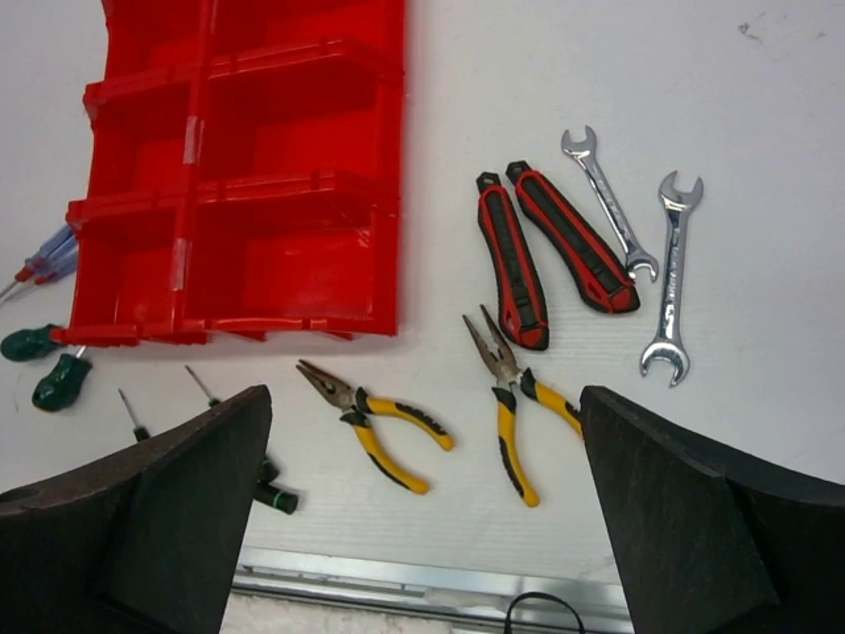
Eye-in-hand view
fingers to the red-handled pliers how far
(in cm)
28.8
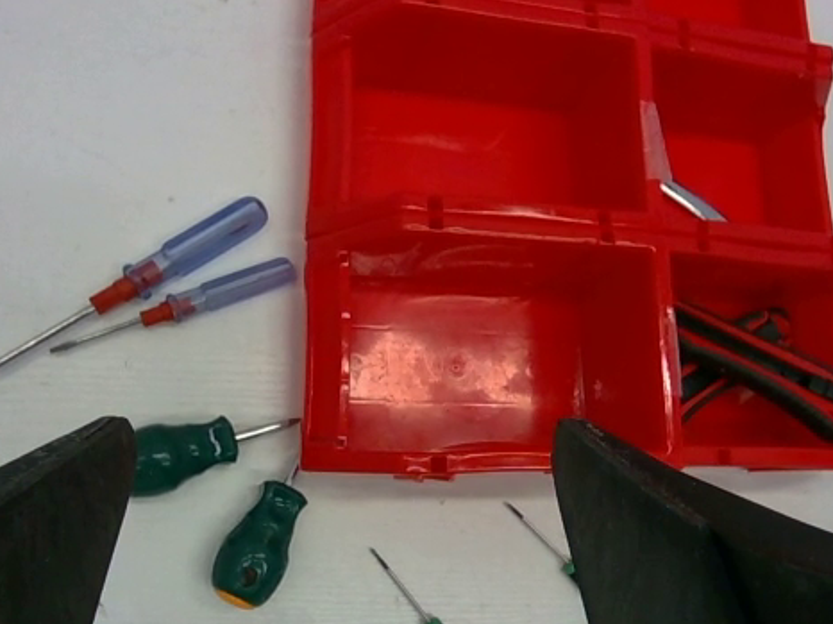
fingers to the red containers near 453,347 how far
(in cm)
25.2
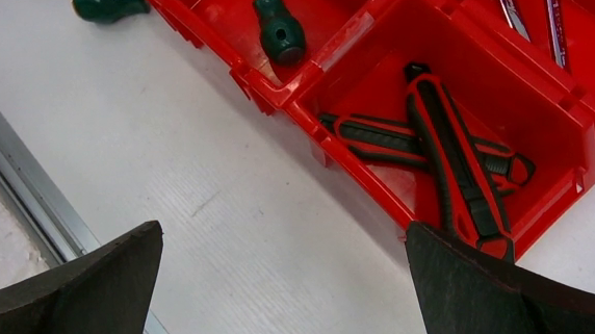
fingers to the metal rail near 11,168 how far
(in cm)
31.3
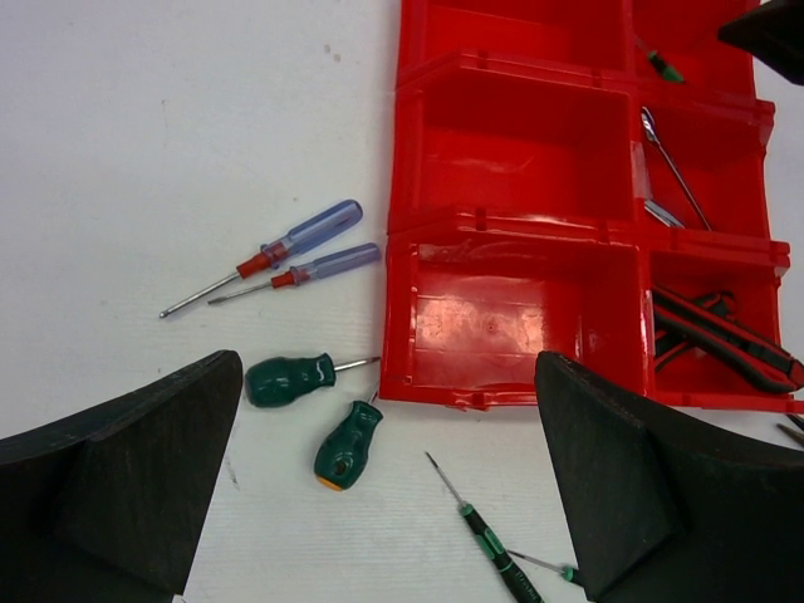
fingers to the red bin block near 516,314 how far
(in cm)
26.3
